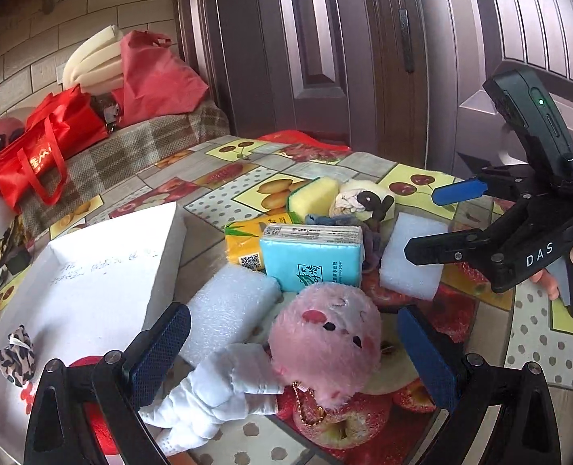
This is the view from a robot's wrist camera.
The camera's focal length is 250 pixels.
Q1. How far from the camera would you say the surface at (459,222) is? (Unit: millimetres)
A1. about 240 millimetres

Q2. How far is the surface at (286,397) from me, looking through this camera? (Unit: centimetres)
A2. about 12.6 centimetres

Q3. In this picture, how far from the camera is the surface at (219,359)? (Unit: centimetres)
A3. about 11.0 centimetres

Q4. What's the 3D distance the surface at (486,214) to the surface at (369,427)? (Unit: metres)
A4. about 0.282 metres

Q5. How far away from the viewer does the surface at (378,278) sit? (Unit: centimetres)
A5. about 19.5 centimetres

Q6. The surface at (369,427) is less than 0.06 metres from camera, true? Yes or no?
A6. no

